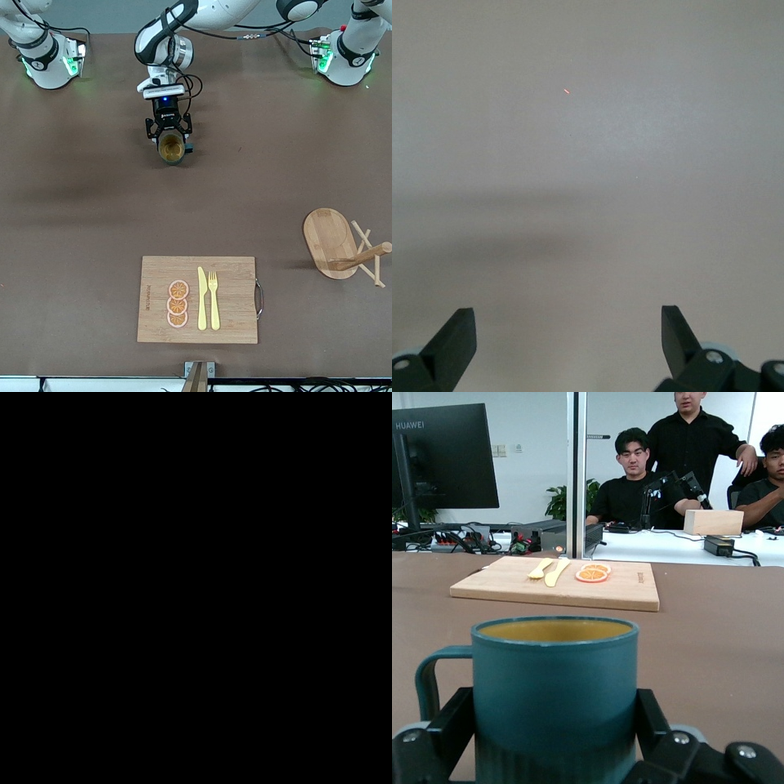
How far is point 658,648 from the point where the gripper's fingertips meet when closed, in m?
0.220

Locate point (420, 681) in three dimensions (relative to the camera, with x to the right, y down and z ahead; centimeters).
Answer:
(-8.2, 4.5, 14.9)

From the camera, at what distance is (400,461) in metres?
1.013

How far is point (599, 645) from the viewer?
0.118 m

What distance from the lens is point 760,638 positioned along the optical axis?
0.393m

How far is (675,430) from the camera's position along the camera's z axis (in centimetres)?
162.4

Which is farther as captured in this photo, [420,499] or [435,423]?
[420,499]

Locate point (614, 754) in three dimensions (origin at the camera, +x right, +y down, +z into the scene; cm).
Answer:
(1.1, 6.6, 12.5)

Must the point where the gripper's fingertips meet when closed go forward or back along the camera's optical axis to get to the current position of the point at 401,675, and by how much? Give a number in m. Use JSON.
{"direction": "forward", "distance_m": 0.132}

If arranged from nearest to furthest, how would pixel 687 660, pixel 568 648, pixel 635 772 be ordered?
pixel 635 772 < pixel 568 648 < pixel 687 660

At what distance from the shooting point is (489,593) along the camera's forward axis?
0.492 m

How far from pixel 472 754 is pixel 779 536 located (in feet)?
4.470

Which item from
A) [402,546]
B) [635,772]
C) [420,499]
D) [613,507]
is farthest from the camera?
[613,507]

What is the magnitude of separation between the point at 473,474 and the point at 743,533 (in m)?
1.085

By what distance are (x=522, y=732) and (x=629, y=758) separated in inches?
1.96

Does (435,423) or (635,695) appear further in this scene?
(435,423)

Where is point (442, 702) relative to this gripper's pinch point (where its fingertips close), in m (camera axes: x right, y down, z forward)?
(-0.105, 0.032, 0.096)

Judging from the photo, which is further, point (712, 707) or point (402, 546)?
point (402, 546)

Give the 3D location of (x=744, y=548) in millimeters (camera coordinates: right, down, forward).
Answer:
(487, -123, 1004)

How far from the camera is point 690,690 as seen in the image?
288 millimetres

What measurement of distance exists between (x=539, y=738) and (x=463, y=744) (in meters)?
0.044

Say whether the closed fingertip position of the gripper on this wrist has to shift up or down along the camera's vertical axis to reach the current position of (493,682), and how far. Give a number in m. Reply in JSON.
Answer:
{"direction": "up", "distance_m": 0.028}

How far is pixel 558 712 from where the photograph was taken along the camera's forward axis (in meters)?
0.114

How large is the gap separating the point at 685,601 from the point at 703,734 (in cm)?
29.6

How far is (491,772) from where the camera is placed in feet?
0.401

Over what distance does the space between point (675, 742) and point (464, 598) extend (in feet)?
1.497

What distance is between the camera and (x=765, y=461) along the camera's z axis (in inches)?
57.00
